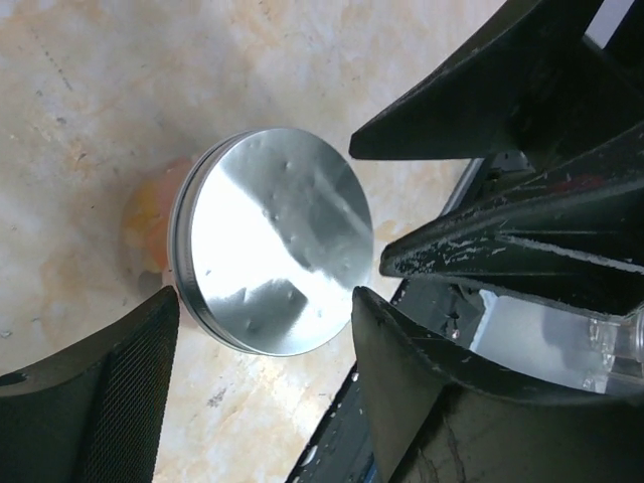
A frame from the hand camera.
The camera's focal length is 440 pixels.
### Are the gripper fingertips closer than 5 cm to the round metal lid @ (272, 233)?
yes

